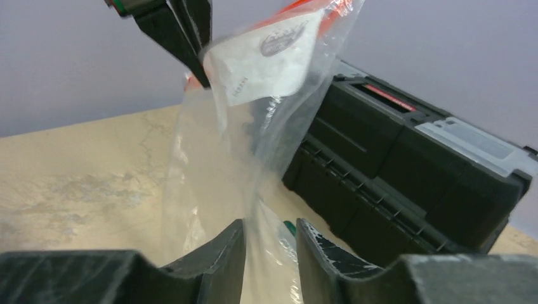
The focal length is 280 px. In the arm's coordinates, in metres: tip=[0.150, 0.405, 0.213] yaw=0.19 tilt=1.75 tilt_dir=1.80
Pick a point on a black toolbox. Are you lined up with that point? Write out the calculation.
Black toolbox: pixel (413, 183)
Where the gripper would land if it went straight down: below the picture
Error right in the picture ~ 0.184 m
Error up in the picture ~ 0.150 m
Picture right, in the arm's axes = (cos(yaw), sin(yaw)) = (cos(0.19), sin(0.19)) = (0.982, 0.189)
Picture up, in the arm's axes = (-sin(yaw), cos(yaw)) = (-0.189, 0.982)
Move = error right * picture right + error up * picture up = 0.184 * (0.982, 0.189) + 0.150 * (-0.189, 0.982) = (0.152, 0.182) m
Goal = tip + move = (0.150, 0.405) + (0.152, 0.182) = (0.302, 0.587) m
Length of the move = sqrt(0.152**2 + 0.182**2) = 0.237 m
Lined up (within 0.02 m)? 0.237 >= 0.02, so no
